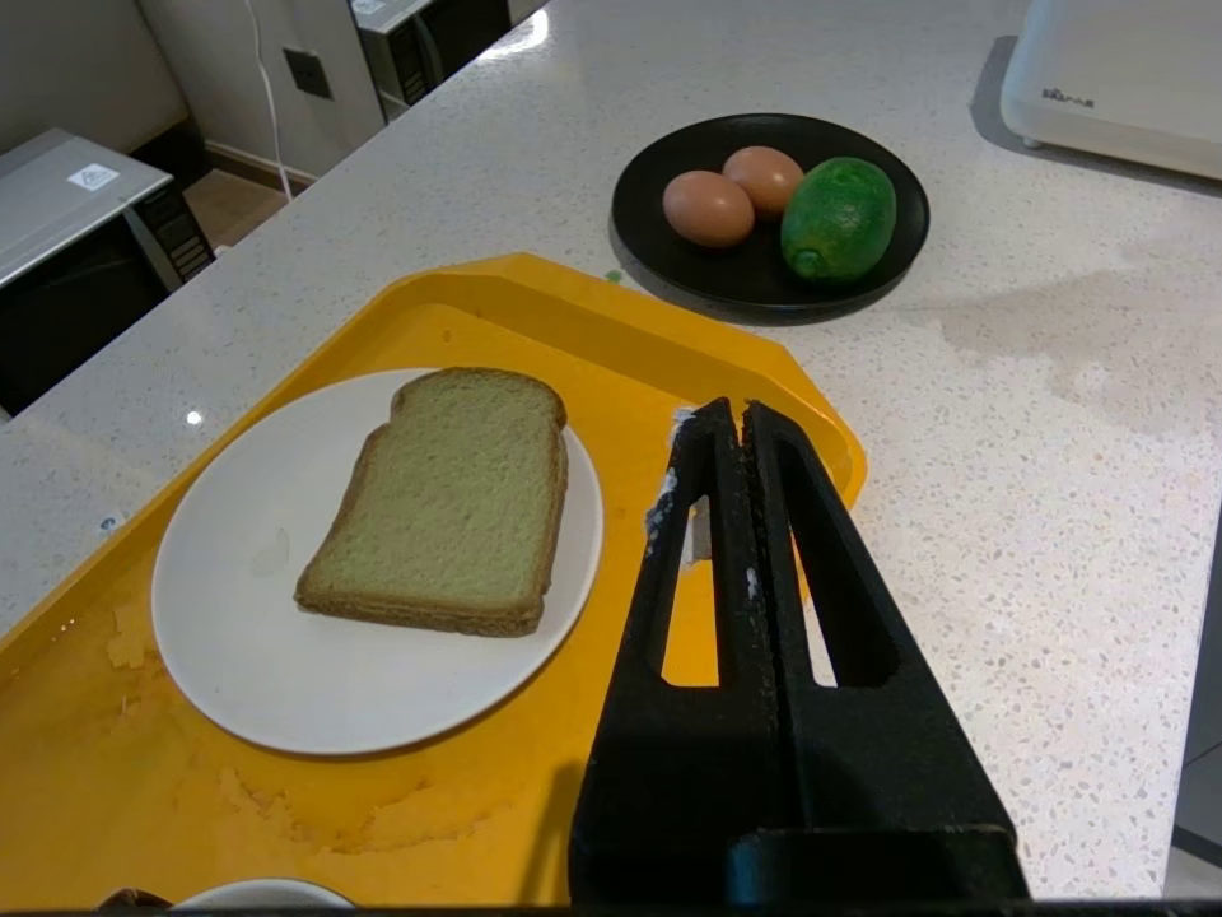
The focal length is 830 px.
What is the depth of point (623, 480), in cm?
42.5
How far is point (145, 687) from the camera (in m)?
0.360
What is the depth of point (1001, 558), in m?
0.398
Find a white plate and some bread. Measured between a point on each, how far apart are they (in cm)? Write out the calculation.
White plate: at (267, 661), depth: about 35.6 cm
Bread: at (438, 498), depth: about 38.8 cm
Offset in the image plane: about 9.6 cm
Depth offset = 38.8 - 35.6 = 3.2 cm
Straight-line distance = sqrt(offset in the image plane^2 + depth offset^2) = sqrt(9.6^2 + 3.2^2) = 10.1 cm
